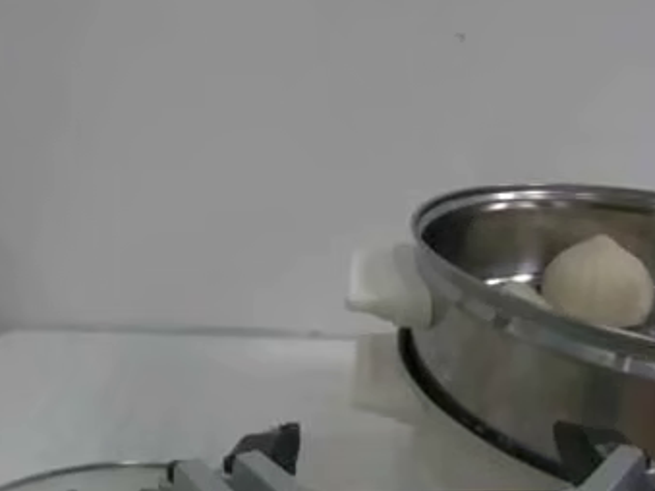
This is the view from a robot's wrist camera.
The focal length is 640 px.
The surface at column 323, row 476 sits 0.48 metres from the camera.
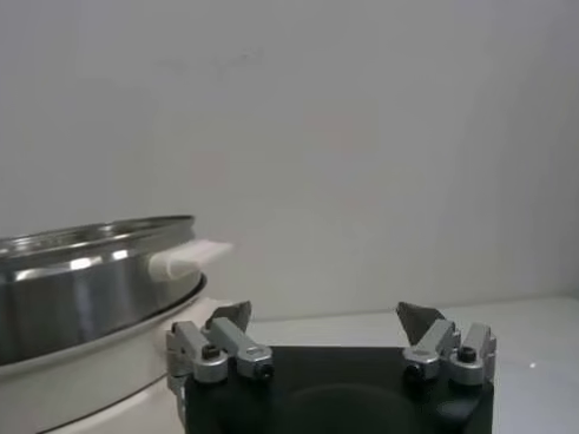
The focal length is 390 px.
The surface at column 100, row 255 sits 0.30 metres from the camera.
